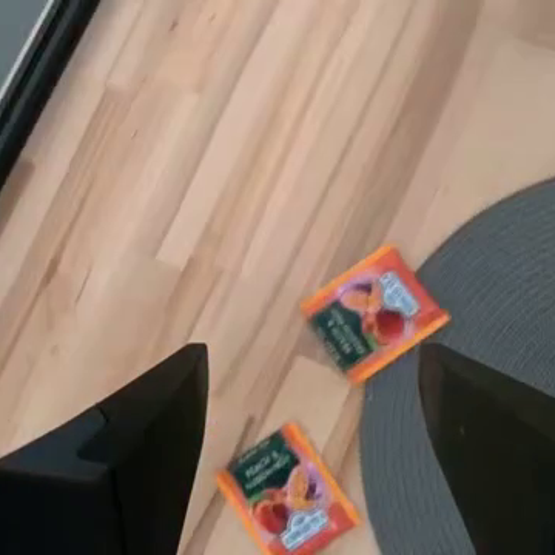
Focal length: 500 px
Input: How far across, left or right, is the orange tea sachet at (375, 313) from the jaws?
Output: right 58 millimeters
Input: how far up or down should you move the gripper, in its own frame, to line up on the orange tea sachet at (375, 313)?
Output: down 76 millimeters
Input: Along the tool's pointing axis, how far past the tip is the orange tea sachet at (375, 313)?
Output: about 205 millimeters
